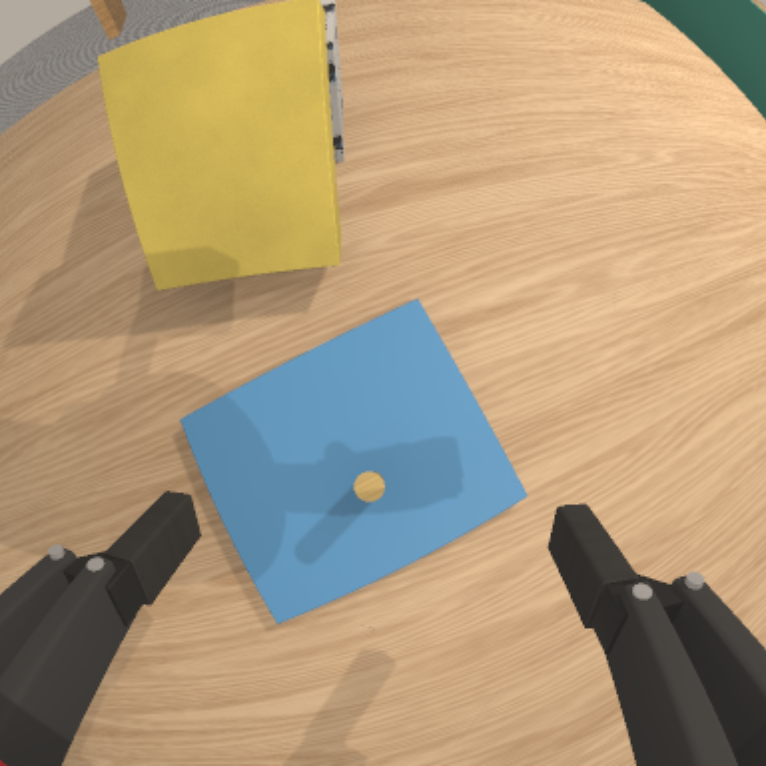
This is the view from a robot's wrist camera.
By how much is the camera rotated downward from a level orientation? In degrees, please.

78

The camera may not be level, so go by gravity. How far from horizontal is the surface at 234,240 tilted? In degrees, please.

55

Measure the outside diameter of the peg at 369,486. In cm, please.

1.0

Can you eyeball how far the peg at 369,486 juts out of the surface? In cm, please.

3.3

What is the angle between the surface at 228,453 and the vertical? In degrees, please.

90

